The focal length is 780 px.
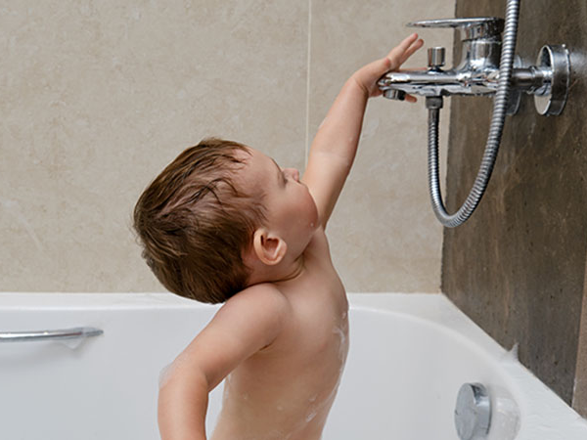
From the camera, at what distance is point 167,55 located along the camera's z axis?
54.4 inches

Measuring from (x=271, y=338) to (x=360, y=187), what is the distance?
60 centimetres

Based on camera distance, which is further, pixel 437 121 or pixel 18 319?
pixel 18 319

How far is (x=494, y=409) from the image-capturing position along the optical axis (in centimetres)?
101

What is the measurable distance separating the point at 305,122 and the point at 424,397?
0.52m

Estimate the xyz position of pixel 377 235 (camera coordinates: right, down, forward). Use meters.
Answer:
(0.16, 0.03, 1.45)

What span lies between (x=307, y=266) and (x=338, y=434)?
1.60 feet

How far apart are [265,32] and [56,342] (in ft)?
2.13

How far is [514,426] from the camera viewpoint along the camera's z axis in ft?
3.07

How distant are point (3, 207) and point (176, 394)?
850 mm

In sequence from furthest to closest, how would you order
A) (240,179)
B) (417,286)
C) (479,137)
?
(417,286), (479,137), (240,179)

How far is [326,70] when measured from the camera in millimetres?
1381

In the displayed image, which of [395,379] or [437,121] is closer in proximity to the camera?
[437,121]

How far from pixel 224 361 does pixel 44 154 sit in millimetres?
783

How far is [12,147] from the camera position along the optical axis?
1.40 metres

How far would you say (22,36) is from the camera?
1367 millimetres

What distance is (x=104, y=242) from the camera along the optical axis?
1.44m

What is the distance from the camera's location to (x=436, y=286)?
147 cm

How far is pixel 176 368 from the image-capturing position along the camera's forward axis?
734 mm

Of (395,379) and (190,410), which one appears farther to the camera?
(395,379)

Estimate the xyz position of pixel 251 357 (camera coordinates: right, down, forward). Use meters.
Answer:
(-0.05, 0.16, 0.92)

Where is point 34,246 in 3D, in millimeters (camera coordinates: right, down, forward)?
(-474, 49, 1438)

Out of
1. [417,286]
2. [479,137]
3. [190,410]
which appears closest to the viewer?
[190,410]
